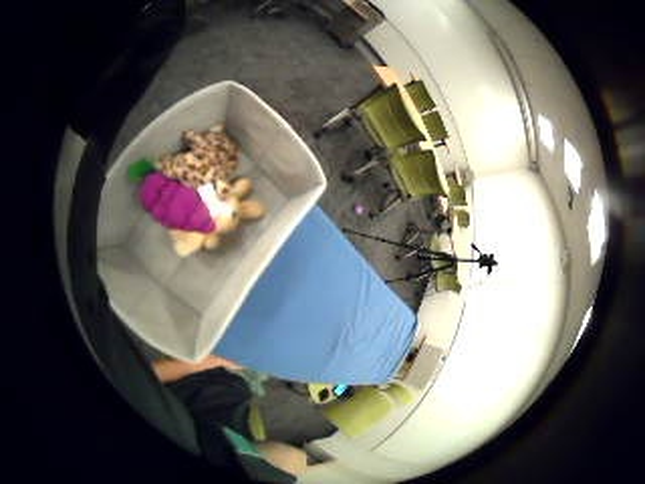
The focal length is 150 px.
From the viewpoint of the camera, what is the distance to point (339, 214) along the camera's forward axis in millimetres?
1345

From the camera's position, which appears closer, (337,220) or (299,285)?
(299,285)

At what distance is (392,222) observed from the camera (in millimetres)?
1773

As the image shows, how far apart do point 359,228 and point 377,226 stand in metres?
0.285

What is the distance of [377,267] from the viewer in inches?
62.58

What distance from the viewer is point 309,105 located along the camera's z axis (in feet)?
3.978

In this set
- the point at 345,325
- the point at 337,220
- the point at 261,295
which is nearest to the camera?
the point at 261,295

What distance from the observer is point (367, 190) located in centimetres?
156.5

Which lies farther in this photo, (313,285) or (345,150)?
(345,150)

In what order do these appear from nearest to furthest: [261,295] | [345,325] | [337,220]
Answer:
[261,295] → [345,325] → [337,220]

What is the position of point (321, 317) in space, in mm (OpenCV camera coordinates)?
(-15, 219, 362)

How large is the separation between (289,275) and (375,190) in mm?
1568

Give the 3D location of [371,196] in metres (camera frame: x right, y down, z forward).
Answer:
(0.484, -0.397, 1.597)

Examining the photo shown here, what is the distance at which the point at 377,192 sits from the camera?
5.428ft

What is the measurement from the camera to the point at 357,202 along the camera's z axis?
1.474 metres

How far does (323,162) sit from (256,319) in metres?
1.296

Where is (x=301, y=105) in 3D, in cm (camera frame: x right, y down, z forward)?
(-24.9, -121.3, 116.2)

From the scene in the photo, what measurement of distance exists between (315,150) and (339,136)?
15.48 inches

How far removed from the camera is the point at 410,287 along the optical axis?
1.966 meters

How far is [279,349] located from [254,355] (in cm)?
5.9

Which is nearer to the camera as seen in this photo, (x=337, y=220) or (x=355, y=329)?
(x=355, y=329)

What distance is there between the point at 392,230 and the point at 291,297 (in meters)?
1.689

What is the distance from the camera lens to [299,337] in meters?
0.323
